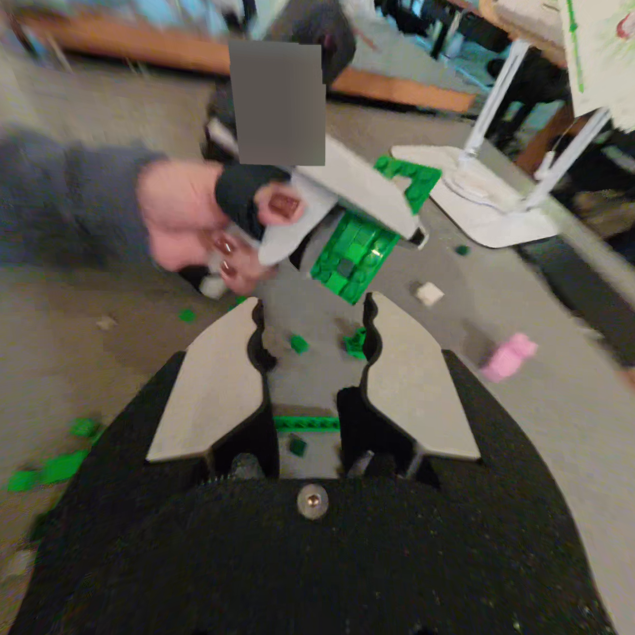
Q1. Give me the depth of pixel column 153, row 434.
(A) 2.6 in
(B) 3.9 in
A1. (A)

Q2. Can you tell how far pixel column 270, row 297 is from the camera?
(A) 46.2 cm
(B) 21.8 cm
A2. (B)

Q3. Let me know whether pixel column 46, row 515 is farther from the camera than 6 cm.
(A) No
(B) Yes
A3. (B)

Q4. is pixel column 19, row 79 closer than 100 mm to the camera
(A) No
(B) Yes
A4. (A)

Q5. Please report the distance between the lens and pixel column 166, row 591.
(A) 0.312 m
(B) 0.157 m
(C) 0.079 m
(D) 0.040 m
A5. (D)

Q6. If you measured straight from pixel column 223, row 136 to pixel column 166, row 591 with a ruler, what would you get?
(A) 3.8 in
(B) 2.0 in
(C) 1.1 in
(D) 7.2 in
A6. (D)

